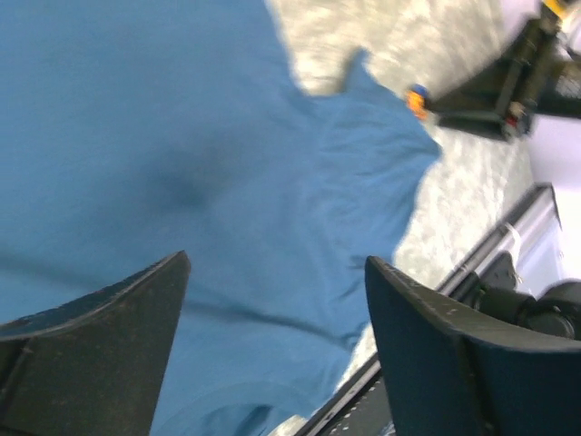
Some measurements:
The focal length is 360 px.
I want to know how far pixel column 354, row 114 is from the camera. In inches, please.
14.3
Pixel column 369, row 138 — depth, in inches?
14.8
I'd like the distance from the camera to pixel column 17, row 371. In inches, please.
2.3
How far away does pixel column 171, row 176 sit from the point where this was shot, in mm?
265
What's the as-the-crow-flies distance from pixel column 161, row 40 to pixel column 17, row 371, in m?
0.259
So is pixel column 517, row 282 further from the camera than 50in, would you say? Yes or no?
no
